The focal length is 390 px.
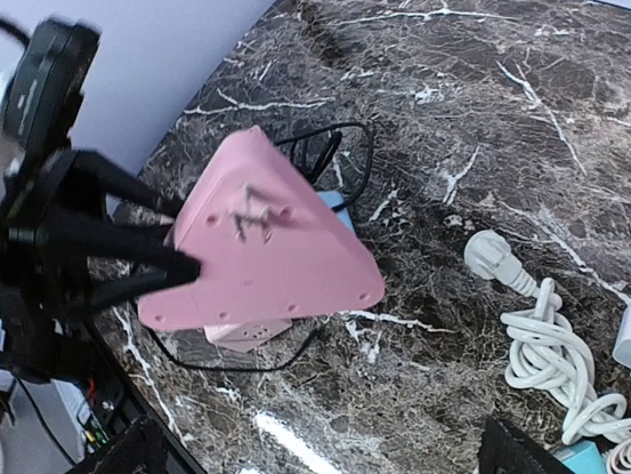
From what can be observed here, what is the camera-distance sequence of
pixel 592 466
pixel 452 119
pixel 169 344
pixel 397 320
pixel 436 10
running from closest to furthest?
pixel 592 466, pixel 397 320, pixel 452 119, pixel 169 344, pixel 436 10

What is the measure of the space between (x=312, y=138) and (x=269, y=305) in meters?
0.274

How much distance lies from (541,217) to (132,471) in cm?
33.1

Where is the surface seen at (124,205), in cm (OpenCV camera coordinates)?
(-30.6, -5.2, 57.8)

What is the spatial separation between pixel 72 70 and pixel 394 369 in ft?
0.963

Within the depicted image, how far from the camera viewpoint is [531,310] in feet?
0.841

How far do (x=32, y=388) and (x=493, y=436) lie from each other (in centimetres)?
72.0

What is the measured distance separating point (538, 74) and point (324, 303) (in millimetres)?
337

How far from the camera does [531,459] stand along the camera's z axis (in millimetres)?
66

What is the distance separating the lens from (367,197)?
380 mm

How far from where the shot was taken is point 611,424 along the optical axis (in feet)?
0.578

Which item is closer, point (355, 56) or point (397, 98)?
point (397, 98)

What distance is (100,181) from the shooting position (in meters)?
0.184

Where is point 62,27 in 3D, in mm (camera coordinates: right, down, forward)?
(-96, -79, 112)

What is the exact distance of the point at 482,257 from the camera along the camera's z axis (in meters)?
0.249

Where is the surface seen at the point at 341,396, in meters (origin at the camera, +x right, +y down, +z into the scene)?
(0.022, 0.134, 0.310)

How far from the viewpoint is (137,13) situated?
1.733 feet

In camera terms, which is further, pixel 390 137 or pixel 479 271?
pixel 390 137

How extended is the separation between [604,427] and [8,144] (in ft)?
1.176

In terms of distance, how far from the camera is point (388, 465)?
26.8cm

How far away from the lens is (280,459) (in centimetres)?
30.7

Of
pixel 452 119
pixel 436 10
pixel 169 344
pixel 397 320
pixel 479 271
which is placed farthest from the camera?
pixel 436 10

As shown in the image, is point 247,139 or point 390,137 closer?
point 247,139
